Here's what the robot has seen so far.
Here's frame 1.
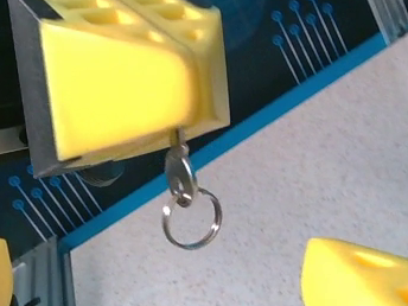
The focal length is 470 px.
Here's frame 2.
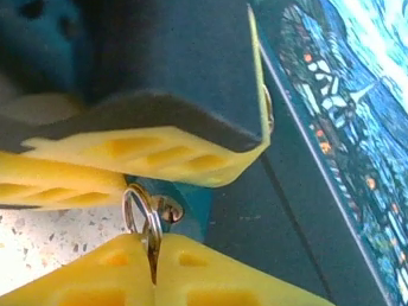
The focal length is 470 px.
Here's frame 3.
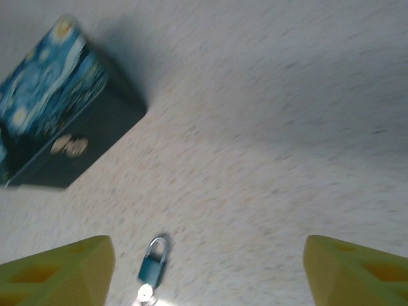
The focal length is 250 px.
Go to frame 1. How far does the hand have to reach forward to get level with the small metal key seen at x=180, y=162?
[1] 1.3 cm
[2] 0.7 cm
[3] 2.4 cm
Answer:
3
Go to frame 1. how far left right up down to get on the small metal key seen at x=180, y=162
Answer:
0.6 cm right; 0.7 cm up
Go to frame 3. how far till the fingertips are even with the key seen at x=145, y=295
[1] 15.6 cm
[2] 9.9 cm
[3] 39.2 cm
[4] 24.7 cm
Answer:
2
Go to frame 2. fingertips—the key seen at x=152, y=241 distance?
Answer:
0.9 cm
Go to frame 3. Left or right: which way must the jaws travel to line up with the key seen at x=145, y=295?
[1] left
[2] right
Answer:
1
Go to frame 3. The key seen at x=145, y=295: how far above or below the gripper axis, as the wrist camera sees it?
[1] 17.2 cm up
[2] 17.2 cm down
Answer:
2
